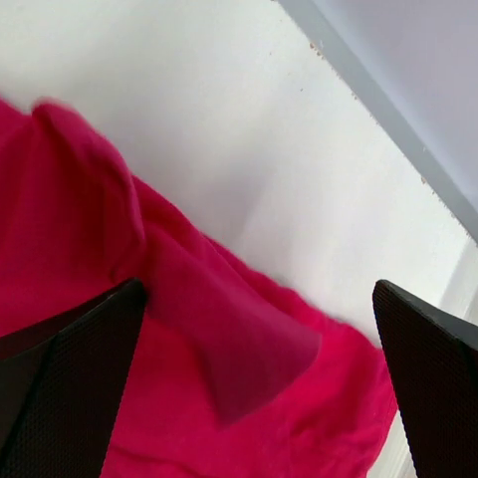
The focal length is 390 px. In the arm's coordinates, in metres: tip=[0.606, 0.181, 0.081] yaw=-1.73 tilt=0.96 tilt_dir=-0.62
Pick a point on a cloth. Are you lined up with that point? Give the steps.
Cloth: at (50, 221)
Where the gripper would land if it went straight down: (223, 276)
Offset right in the picture ≈ -0.065 m
Offset up in the picture ≈ 0.023 m
Picture right, in the arm's axes = (cos(yaw), sin(yaw)) = (cos(-1.73), sin(-1.73)) = (-0.159, -0.987)
Picture up, in the arm's axes = (-sin(yaw), cos(yaw)) = (0.987, -0.159)
Move = offset right × picture right + offset up × picture up = -0.065 × (-0.159, -0.987) + 0.023 × (0.987, -0.159) = (0.033, 0.060) m
Goal = tip + move = (0.606, 0.181) + (0.033, 0.060) = (0.639, 0.241) m
Distance to move = √(0.033² + 0.060²) = 0.068 m
Lined up (within 0.02 m)? 0.068 ≥ 0.02, so no
